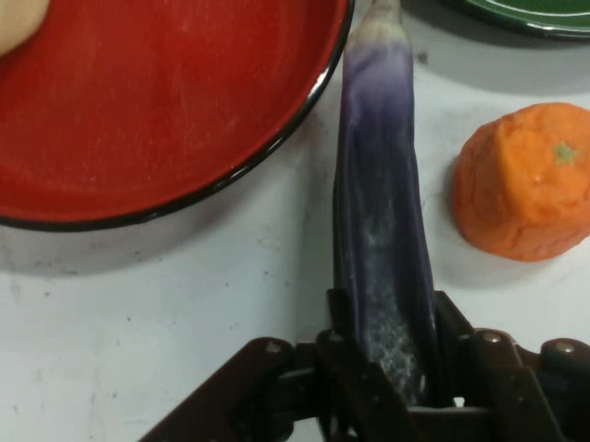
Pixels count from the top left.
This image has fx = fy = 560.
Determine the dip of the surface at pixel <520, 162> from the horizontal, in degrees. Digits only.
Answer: 5
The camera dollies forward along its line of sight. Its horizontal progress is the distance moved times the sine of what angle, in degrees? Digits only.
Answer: 18
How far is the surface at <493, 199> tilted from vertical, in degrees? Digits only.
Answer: 14
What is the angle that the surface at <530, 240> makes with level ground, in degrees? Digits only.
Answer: 83
